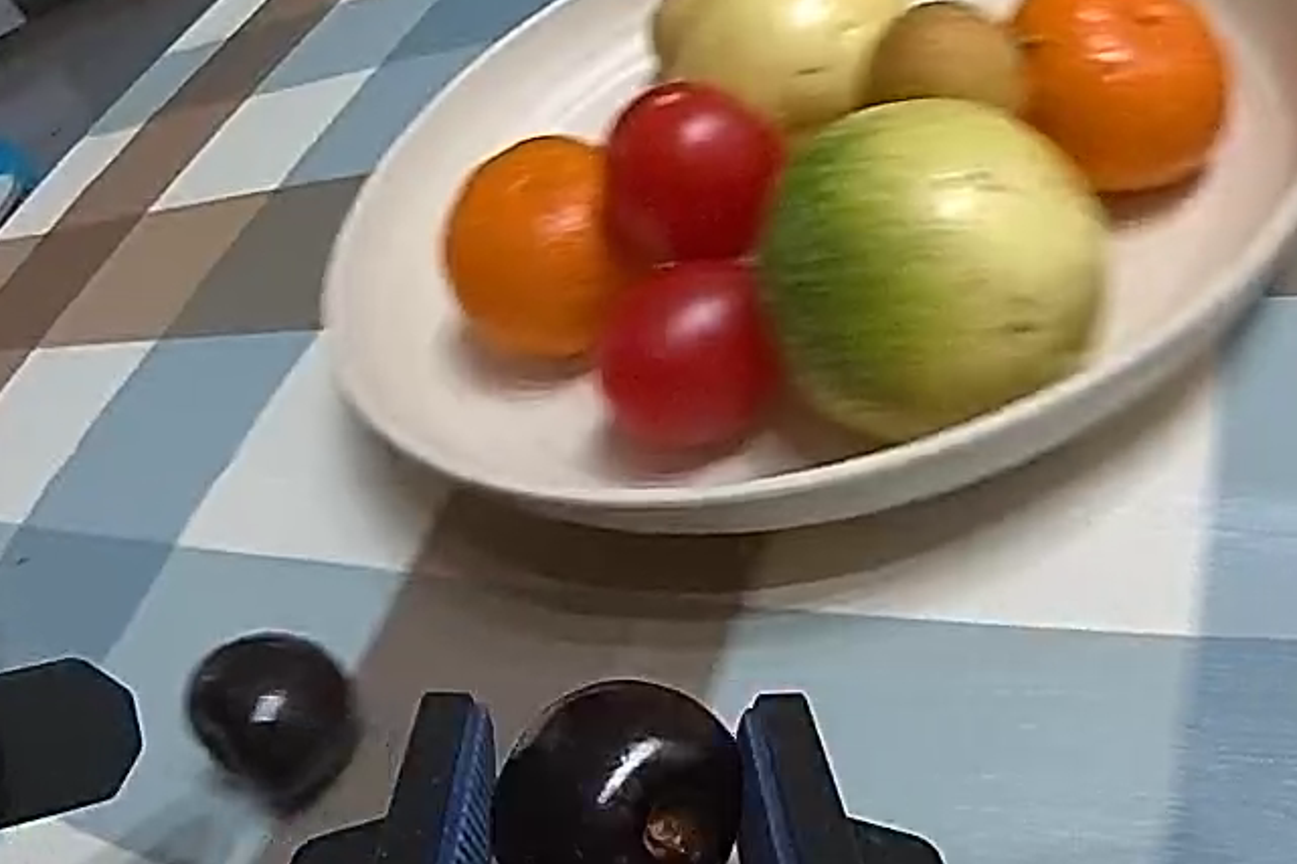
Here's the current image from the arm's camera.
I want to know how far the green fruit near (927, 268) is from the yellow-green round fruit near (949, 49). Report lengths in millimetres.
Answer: Around 49 millimetres, point to point.
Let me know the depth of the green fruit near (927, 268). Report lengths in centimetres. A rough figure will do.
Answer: The depth is 15 centimetres.
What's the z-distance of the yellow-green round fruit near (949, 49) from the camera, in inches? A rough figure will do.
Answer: It's roughly 7 inches from the lens.
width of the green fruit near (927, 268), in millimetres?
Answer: Something like 46 millimetres.
